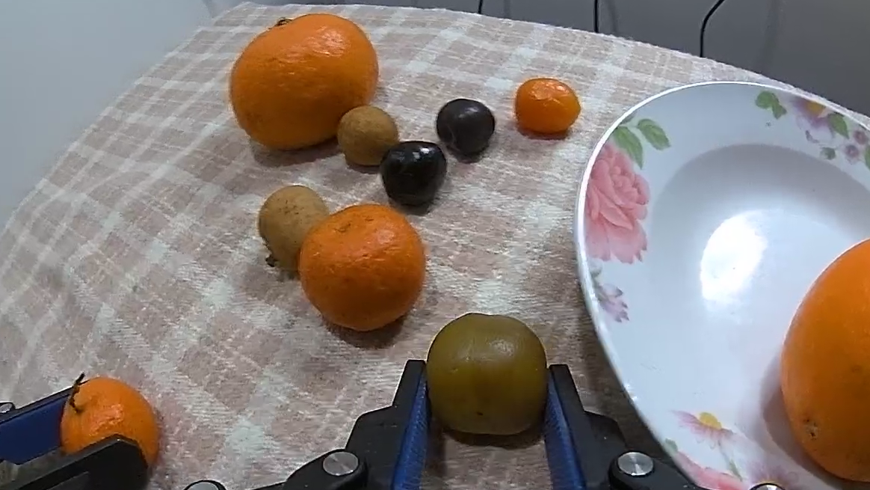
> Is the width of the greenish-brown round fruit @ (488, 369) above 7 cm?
no
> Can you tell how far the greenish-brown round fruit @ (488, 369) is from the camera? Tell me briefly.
I'd say 10.7 cm.
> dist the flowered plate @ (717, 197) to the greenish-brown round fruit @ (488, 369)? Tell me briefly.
It's about 11.2 cm.
